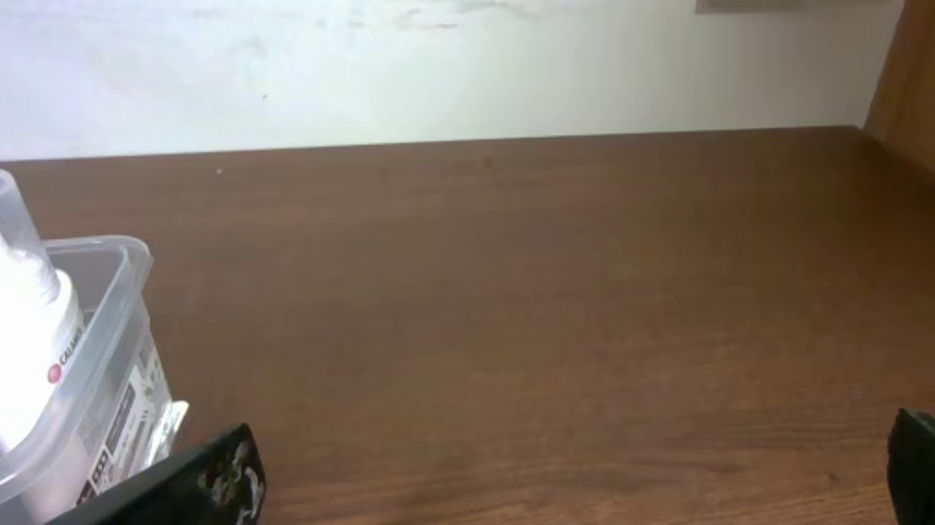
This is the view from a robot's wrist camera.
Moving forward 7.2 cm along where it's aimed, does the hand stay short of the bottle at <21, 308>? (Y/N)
Y
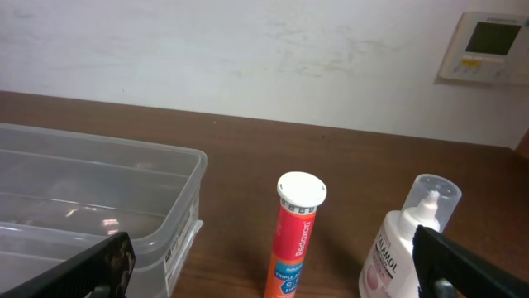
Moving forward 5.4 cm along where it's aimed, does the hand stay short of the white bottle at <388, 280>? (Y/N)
Y
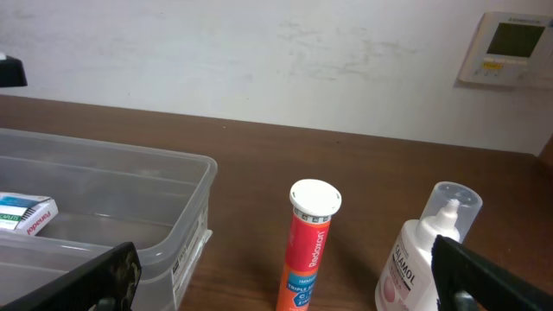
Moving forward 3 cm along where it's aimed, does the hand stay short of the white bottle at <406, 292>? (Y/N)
Y
